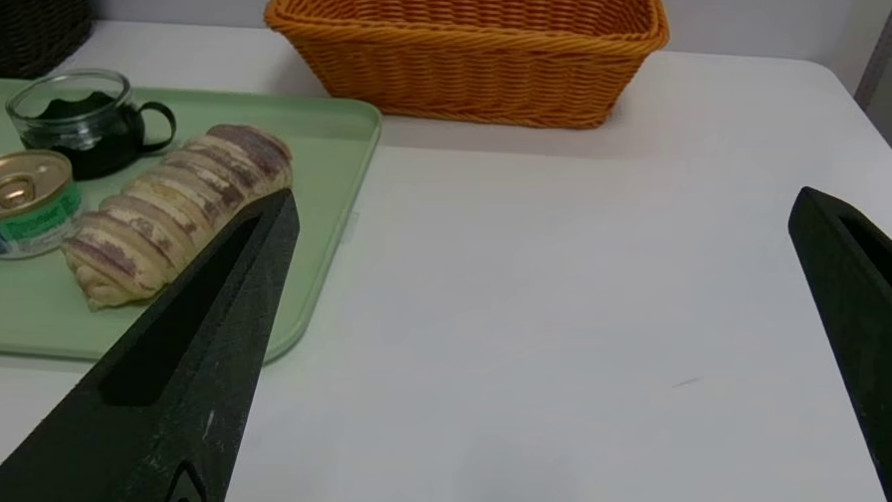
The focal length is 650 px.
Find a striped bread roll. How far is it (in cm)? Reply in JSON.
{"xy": [137, 239], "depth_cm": 33.8}
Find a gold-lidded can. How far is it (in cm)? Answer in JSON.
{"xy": [14, 199], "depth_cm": 36.6}
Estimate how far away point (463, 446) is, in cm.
29.4
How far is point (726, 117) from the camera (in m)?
0.536
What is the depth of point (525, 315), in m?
0.358
